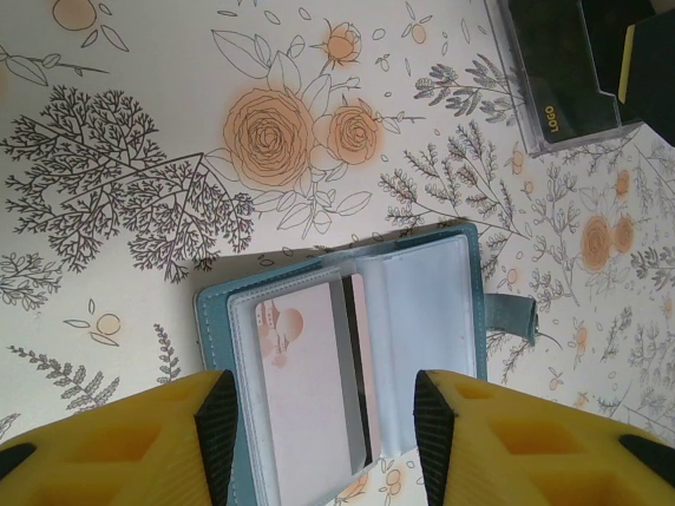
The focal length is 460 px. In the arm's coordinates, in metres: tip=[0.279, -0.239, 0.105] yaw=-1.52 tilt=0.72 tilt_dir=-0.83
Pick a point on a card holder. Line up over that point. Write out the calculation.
Card holder: pixel (419, 306)
Where the gripper would land: (197, 320)
Error right in the picture ≈ 0.107 m
Error up in the picture ≈ -0.008 m (measured parallel to the ground, though from here the point appears above the landing spot)
Picture right, in the arm's axes = (cos(yaw), sin(yaw)) = (cos(-1.52), sin(-1.52)) = (0.051, -0.999)
Picture up, in the arm's axes = (-sin(yaw), cos(yaw)) = (0.999, 0.051)
Move = error right · picture right + error up · picture up = 0.107 · (0.051, -0.999) + (-0.008) · (0.999, 0.051) = (-0.003, -0.107) m
Goal = tip + move = (0.279, -0.239) + (-0.003, -0.107) = (0.276, -0.346) m
Distance to move = √((-0.003)² + (-0.107)²) = 0.107 m
Already lined up (within 0.02 m)? 0.107 ≥ 0.02, so no
